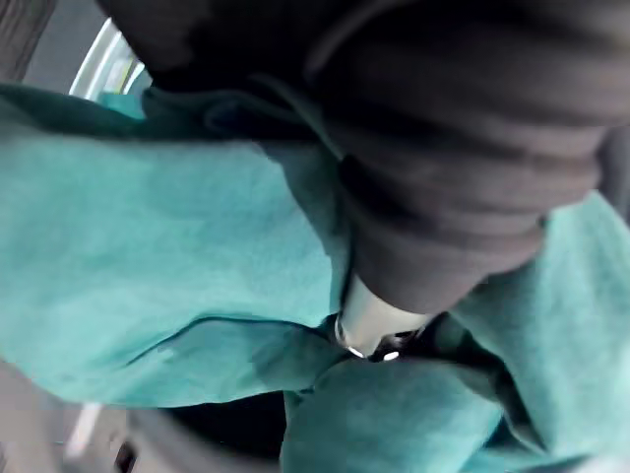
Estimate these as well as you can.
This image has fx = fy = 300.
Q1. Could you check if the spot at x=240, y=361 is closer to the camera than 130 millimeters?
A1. Yes

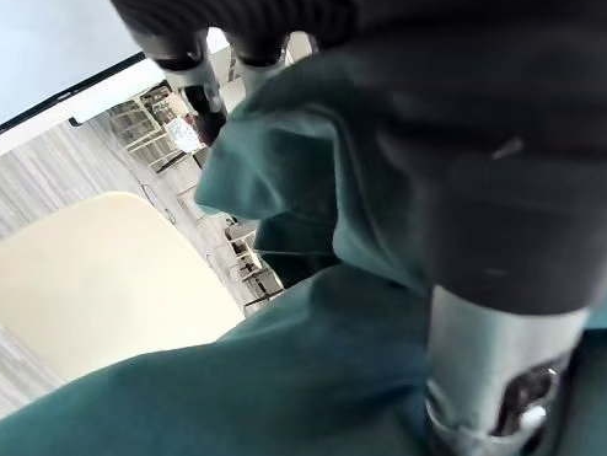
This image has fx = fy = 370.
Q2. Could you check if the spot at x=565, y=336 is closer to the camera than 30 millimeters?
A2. No

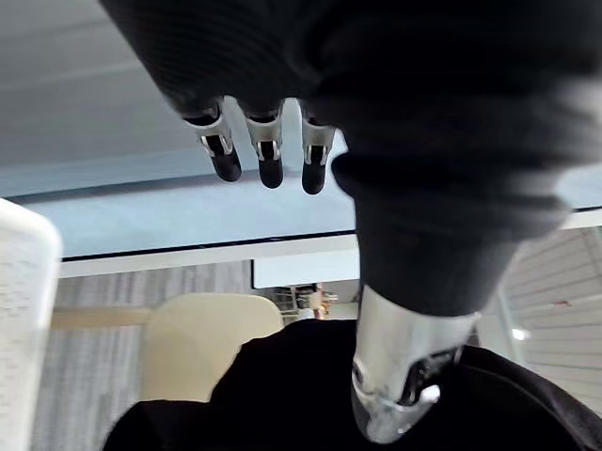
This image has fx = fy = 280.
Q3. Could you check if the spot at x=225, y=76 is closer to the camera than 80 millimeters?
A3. Yes

